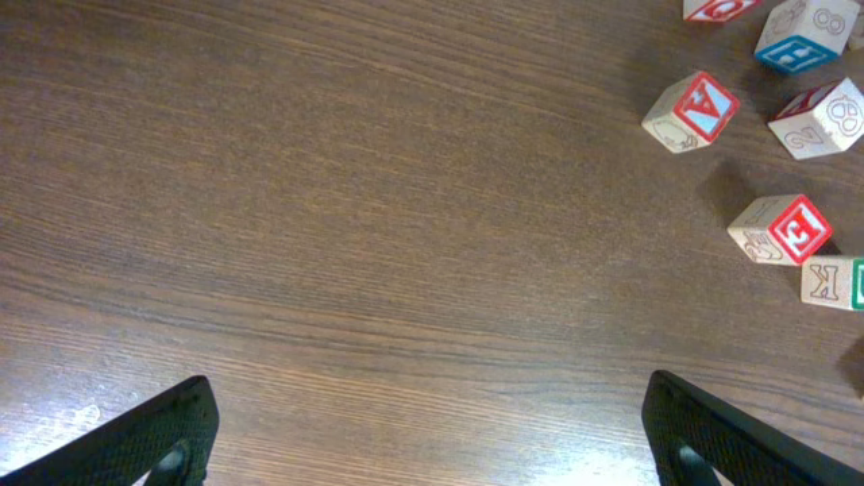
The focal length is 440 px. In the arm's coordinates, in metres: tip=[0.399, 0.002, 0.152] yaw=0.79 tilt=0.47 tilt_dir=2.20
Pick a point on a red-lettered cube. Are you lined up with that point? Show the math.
Red-lettered cube: at (780, 230)
Going straight down, the gripper lands at: (408, 303)
Offset right in the image ≈ 0.209 m
Offset up in the image ≈ 0.044 m
Image right, in the arm's axes = (cos(yaw), sin(yaw)) = (cos(0.79), sin(0.79)) = (0.704, 0.710)
Image up, in the arm's axes = (-sin(yaw), cos(yaw)) = (-0.710, 0.704)
Move = offset right × image right + offset up × image up = 0.209 × (0.704, 0.710) + 0.044 × (-0.710, 0.704) = (0.116, 0.179) m
Target = tip + move = (0.399, 0.002) + (0.116, 0.179) = (0.515, 0.181) m
Length of the move = √(0.116² + 0.179²) = 0.213 m
Lined up (within 0.02 m)? 0.213 ≥ 0.02, so no
